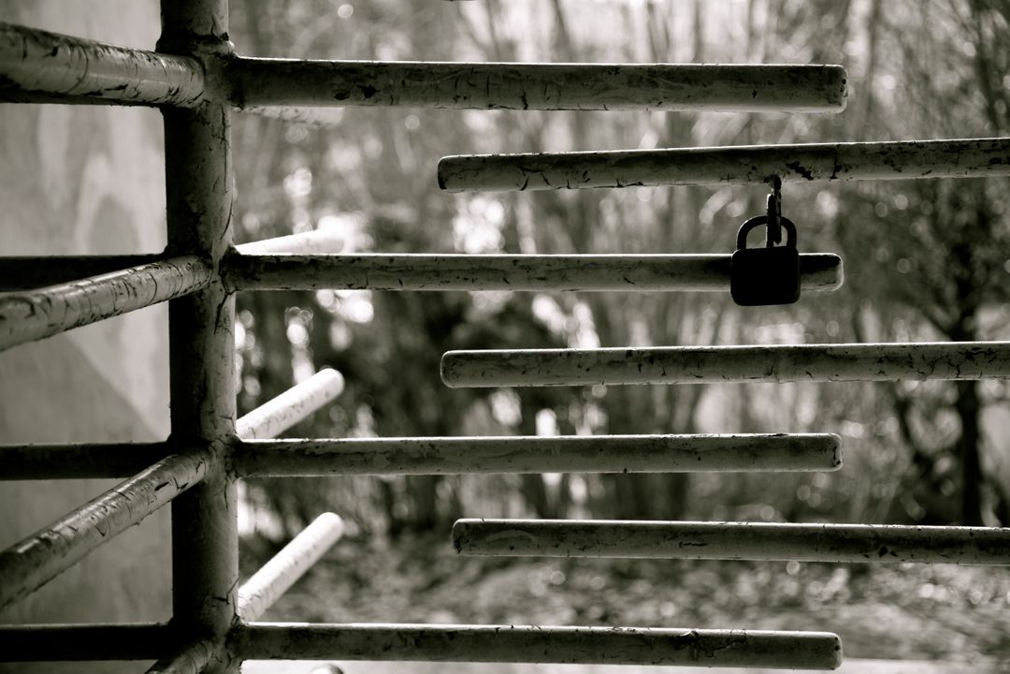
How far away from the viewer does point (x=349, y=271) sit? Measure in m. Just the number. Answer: 1.28
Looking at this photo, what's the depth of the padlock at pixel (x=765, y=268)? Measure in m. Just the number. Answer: 1.28
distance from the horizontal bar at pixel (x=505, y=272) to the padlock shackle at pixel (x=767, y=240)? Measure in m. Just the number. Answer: 0.22
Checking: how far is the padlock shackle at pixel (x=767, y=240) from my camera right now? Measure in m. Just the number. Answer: 1.31
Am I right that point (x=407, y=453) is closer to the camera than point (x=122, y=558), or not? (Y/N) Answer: Y
